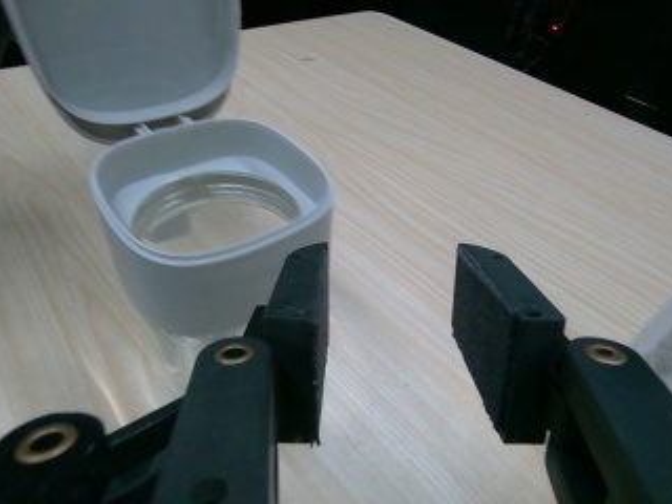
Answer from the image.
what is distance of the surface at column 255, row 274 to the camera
About 14.9 cm.
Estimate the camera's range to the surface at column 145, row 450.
Somewhere near 6.8 cm.
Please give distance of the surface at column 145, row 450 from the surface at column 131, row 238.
I get 8.8 cm.
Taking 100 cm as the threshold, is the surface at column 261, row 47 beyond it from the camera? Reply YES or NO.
NO
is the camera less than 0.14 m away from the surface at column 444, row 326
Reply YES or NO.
NO
